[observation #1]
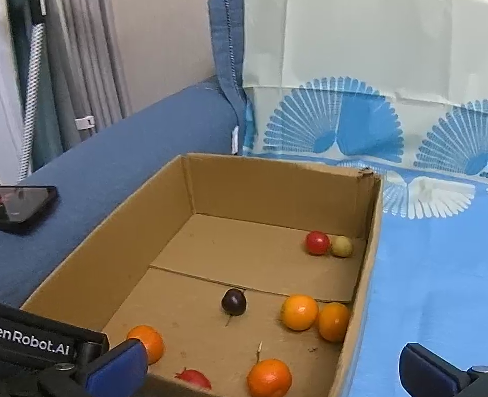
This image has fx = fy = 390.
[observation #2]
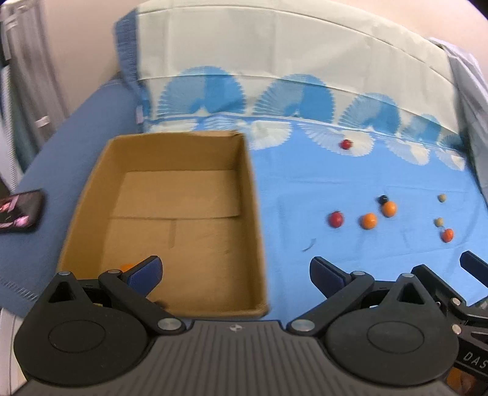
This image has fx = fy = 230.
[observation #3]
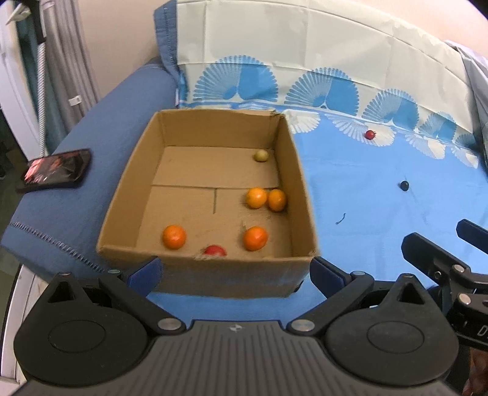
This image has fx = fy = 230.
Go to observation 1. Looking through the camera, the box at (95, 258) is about 16 inches away.
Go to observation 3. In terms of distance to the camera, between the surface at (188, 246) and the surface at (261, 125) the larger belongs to the surface at (261, 125).
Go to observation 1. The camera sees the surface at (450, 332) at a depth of 15 inches.
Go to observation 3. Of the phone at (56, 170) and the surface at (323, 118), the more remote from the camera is the surface at (323, 118).
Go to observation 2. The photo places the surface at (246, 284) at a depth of 14 inches.
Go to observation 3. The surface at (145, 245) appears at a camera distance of 14 inches.
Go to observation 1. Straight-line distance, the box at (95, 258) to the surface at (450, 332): 16 inches.
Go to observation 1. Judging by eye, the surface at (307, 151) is 30 inches from the camera.
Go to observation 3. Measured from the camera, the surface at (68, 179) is 10 inches away.
